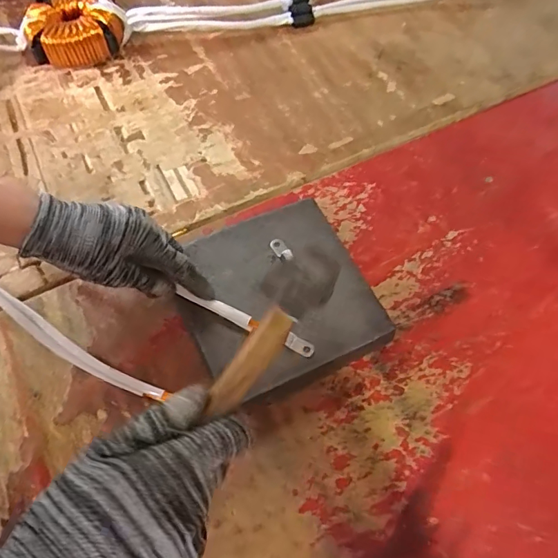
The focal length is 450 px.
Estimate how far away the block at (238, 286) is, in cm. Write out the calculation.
Endpoints: (195, 343), (354, 260)
True span ≈ 16.9 cm
Span in pixels = √((354 - 195)² + (343 - 260)²) = 179 px
Depth = focal length × true span / span in pixels = 450 × 16.9 / 179 = 42.5 cm
